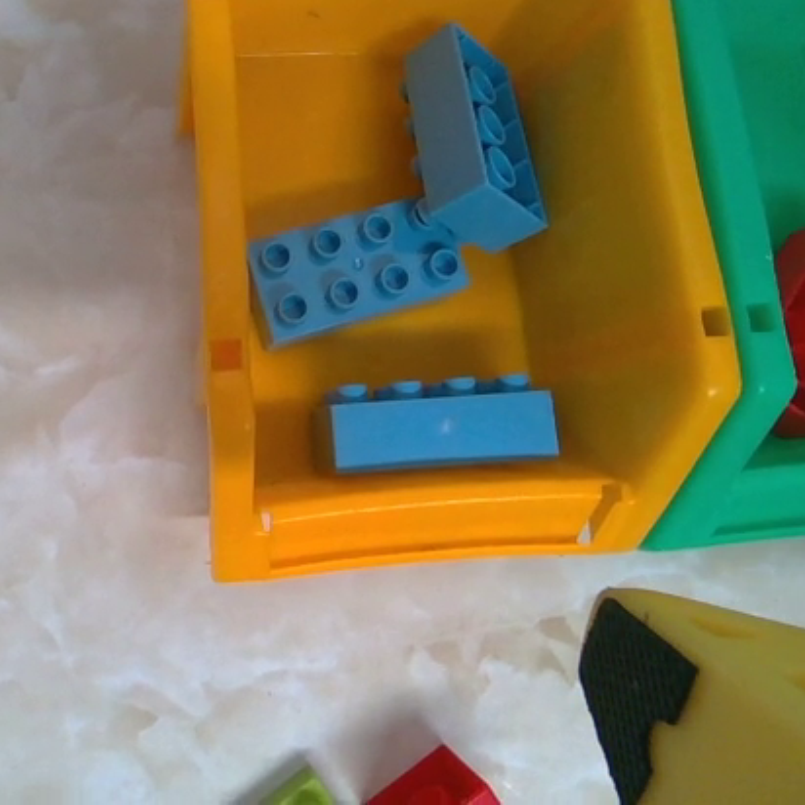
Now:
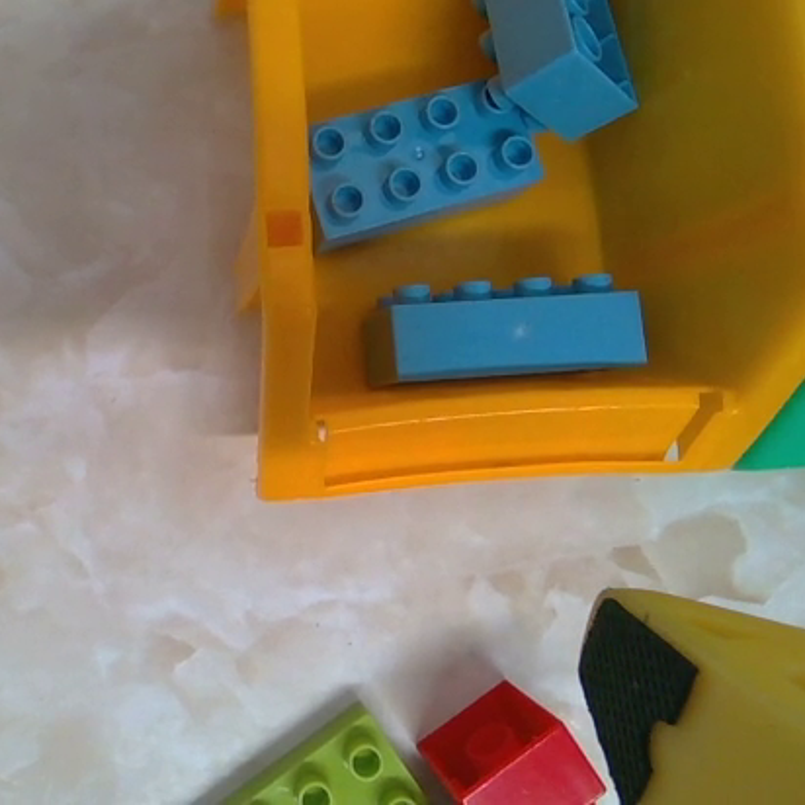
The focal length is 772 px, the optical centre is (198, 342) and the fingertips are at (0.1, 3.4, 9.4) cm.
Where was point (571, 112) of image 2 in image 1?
[488, 231]
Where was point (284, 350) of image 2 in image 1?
[227, 455]
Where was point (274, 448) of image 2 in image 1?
[224, 536]
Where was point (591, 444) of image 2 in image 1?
[509, 530]
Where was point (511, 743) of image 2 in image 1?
[445, 803]
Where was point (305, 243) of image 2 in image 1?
[246, 359]
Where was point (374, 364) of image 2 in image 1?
[318, 453]
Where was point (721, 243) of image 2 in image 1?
[617, 352]
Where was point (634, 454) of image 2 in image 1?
[550, 537]
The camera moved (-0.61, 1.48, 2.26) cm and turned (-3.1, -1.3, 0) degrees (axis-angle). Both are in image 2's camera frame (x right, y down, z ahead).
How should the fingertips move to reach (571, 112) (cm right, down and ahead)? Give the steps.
Same point in image 1: (488, 231)
Lens distortion: small
With the camera's turn undone = (488, 231) rotated by (3.1, 1.3, 0) degrees = (511, 187)
Parallax in y = 187 − 112 = 75 px
Pixels from centre = 187 − 342 = -155 px
Depth = (focal length × move down − pixels from centre × move ahead) ÷ parallax = (772 × 1.48 − (-155) × 2.26) ÷ 75 = (1142.56 − (-350.3)) ÷ 75 = 1492.86 ÷ 75 = 19.9 cm
Right of the camera = (x − centre x) × depth ÷ focal length = (571 − 198) × 19.9 ÷ 772 = 9.6 cm
Down from the camera = (y − centre y) × depth ÷ focal length = (112 − 342) × 19.9 ÷ 772 = -5.9 cm
Offset = (right, down, depth) − fingertips = (9.6, -5.9, 19.9) − (0.1, 3.4, 9.4) = (9.5, -9.3, 10.5) cm
Would the fingertips close on that exact spot? no
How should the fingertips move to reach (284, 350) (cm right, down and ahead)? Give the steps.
Same point in image 1: (227, 455)
Lens distortion: small
With the camera's turn undone = (227, 455) rotated by (3.1, 1.3, 0) degrees = (244, 413)
Parallax in y = 413 − 350 = 63 px
Pixels from centre = 413 − 342 = 71 px
Depth = (focal length × move down − pixels from centre × move ahead) ÷ parallax = (772 × 1.48 − 71 × 2.26) ÷ 63 = (1142.56 − 160.46) ÷ 63 = 982.1 ÷ 63 = 15.6 cm
Right of the camera = (x − centre x) × depth ÷ focal length = (284 − 198) × 15.6 ÷ 772 = 1.7 cm
Down from the camera = (y − centre y) × depth ÷ focal length = (350 − 342) × 15.6 ÷ 772 = 0.2 cm
Offset = (right, down, depth) − fingertips = (1.7, 0.2, 15.6) − (0.1, 3.4, 9.4) = (1.6, -3.2, 6.2) cm
Would the fingertips close on that exact spot? no
